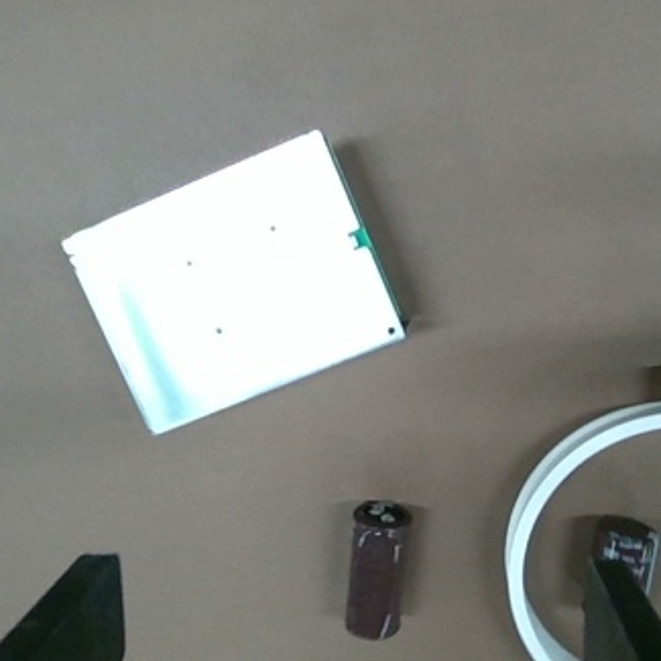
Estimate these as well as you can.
How wide does the brown capacitor at (381,523) measure (inches)? Answer in JSON.
Answer:
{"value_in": 1.0}
Tell me the distance from the viewpoint to the brown capacitor at (381,523). [inches] Answer in JSON.
Answer:
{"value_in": 15.2}
What size is the brown capacitor at (381,523) along its longest edge (inches)? Answer in JSON.
Answer:
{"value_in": 2.7}
